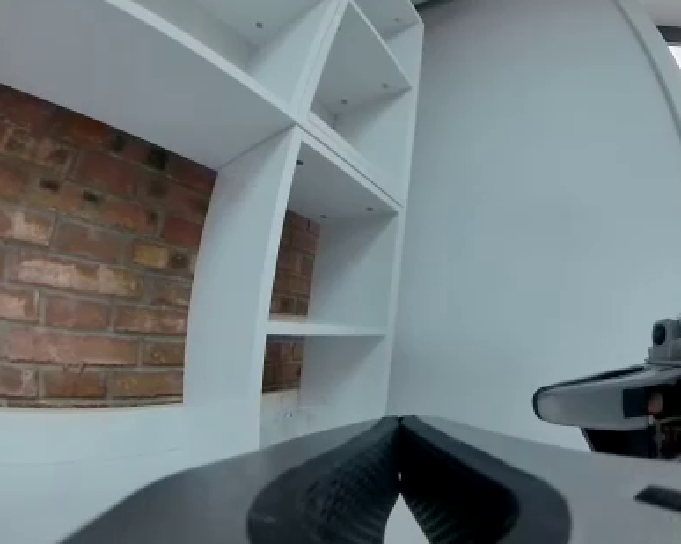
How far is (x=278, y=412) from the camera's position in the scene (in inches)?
22.40

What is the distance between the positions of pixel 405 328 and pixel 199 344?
626mm

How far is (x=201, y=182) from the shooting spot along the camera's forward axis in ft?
1.766

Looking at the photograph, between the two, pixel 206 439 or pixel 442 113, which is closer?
pixel 206 439

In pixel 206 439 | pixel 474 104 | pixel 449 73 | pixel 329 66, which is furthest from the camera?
pixel 449 73

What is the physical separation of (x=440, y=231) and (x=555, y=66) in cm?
77.5

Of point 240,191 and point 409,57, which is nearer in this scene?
point 240,191

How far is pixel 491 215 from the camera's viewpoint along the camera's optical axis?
0.714m

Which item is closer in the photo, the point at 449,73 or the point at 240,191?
the point at 240,191

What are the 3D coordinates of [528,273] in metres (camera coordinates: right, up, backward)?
(0.513, 0.001, -0.615)

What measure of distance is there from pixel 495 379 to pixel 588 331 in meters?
0.287

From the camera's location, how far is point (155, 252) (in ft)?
1.562

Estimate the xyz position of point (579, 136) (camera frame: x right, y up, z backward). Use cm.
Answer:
(69.8, 43.5, -56.0)

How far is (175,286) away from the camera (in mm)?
504

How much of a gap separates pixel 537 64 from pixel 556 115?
0.277 meters

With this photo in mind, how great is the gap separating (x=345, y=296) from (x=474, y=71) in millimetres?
1044

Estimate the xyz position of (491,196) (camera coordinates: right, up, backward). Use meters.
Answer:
(0.459, 0.244, -0.724)

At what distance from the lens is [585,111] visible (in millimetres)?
553

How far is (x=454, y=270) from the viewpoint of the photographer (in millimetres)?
763

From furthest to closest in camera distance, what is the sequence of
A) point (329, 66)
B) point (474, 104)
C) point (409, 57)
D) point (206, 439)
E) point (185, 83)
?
point (474, 104) > point (409, 57) > point (329, 66) > point (206, 439) > point (185, 83)

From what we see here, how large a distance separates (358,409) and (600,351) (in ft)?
2.044

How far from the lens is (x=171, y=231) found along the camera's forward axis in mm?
498

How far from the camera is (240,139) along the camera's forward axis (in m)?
0.381
